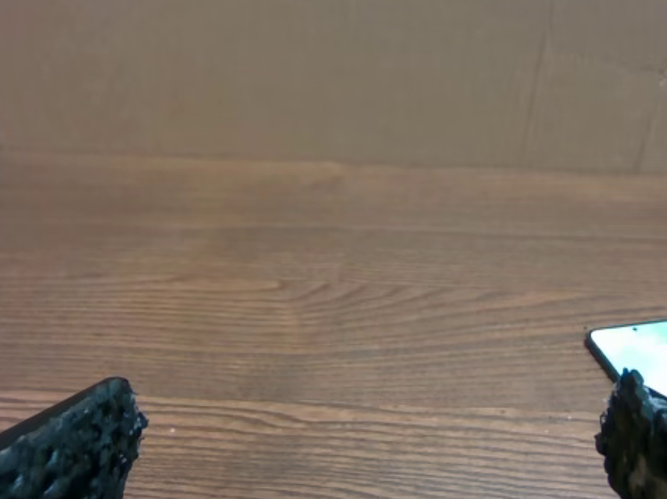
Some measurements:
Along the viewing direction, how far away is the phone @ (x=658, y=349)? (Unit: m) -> Somewhere near 0.332 m.
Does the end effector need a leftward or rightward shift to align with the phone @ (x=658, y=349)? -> Should be right.
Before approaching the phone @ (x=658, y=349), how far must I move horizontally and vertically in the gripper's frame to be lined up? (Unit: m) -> Go 0.189 m to the right and 0.146 m down.
